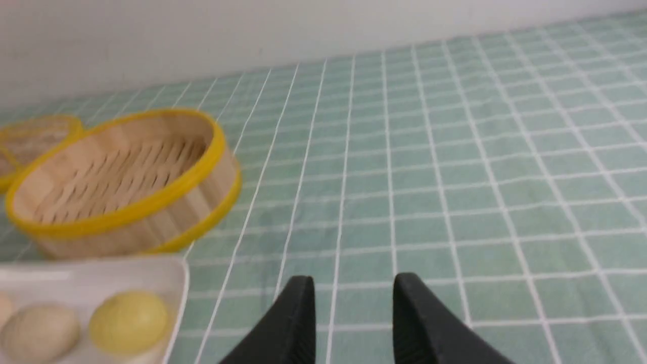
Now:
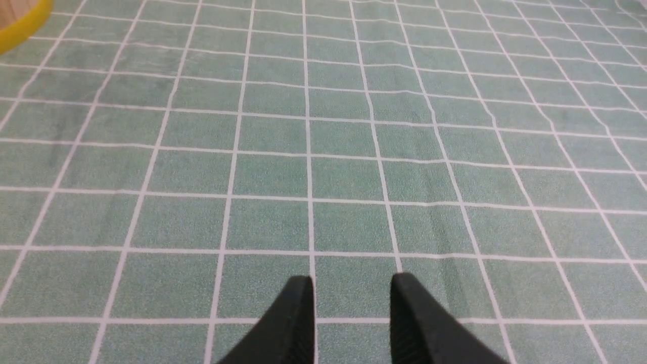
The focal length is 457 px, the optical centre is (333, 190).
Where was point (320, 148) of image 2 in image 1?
[466, 271]
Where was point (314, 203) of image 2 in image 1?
hidden
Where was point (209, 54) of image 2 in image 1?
[360, 198]
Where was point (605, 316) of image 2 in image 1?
out of view
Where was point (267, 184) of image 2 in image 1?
hidden
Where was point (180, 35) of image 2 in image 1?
[336, 186]
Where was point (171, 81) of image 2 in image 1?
[336, 228]
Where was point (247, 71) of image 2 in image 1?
[393, 207]
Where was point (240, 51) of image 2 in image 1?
[385, 190]
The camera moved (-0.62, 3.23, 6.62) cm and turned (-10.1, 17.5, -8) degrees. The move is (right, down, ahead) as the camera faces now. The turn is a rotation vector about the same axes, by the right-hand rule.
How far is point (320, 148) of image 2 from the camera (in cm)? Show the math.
Match in image 1: (466, 271)
Lens distortion: small
With the camera's turn undone = (466, 271) rotated by (10.1, -17.5, 8) degrees = (316, 195)
Parallax in y = 195 - 148 = 47 px
Pixels from centre = 195 - 190 = 5 px
Depth = (focal length * move down - pixels from centre * move ahead) / parallax = (457 * 3.23 - 5 * 6.62) / 47 = (1476.11 - 33.1) / 47 = 1443.01 / 47 = 30.7 cm
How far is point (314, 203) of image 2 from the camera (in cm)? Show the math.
Match in image 1: hidden, so can't triangulate
Estimated depth ~ 27.6 cm
